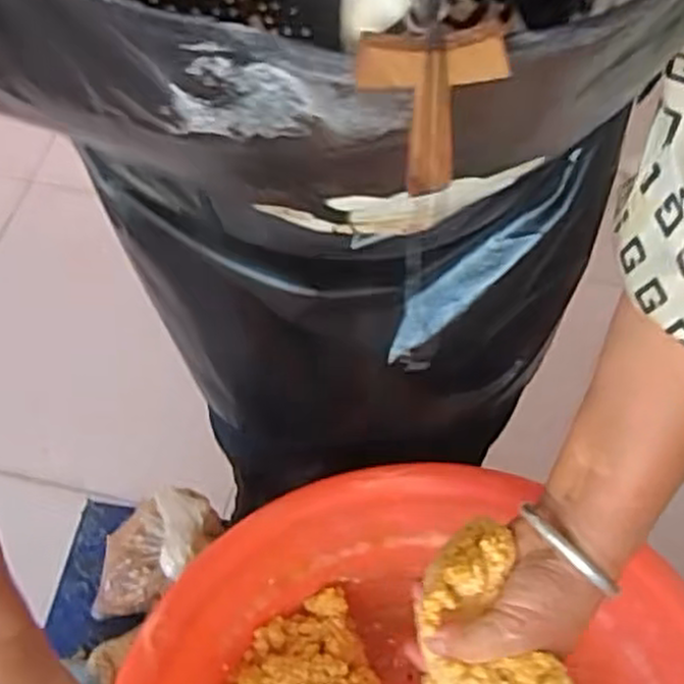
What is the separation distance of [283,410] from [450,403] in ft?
0.572

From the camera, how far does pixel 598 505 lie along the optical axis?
15.14 inches

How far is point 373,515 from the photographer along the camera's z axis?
57.7 centimetres

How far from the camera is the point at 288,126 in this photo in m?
0.222

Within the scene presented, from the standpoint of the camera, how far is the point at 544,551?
0.403 meters

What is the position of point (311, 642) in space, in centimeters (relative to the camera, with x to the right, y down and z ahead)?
(-2.4, 24.3, 58.7)

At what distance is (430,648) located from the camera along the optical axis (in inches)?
16.06

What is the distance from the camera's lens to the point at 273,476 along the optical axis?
0.741 metres

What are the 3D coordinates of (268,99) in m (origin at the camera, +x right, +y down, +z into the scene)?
(-0.018, -0.056, 0.209)

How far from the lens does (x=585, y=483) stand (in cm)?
39.2

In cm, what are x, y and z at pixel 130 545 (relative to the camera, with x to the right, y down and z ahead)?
(-18.8, 18.4, 67.2)

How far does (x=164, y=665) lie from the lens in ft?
1.648

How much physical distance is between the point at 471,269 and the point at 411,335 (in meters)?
0.066

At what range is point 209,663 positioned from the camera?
0.552 m

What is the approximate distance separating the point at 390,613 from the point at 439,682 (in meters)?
0.263

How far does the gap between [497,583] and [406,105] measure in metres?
0.293
